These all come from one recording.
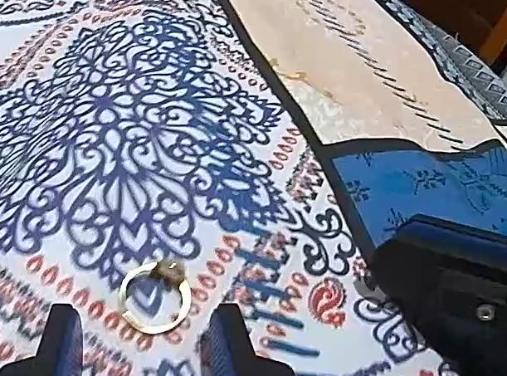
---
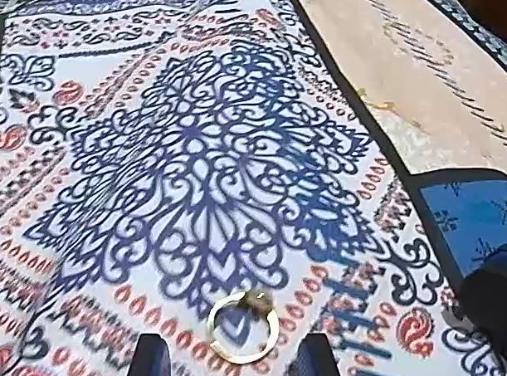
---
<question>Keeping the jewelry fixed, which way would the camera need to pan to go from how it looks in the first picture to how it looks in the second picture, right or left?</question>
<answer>left</answer>
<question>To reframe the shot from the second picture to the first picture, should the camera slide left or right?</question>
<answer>right</answer>
